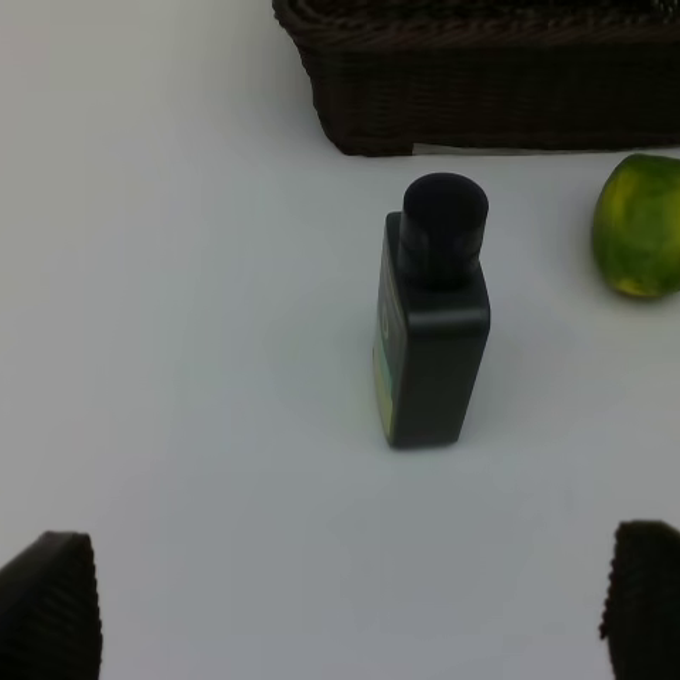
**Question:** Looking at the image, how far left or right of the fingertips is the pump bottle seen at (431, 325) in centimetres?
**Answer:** Right 3.8 cm

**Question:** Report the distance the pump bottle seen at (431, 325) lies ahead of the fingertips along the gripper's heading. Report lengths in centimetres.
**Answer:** 20.8 cm

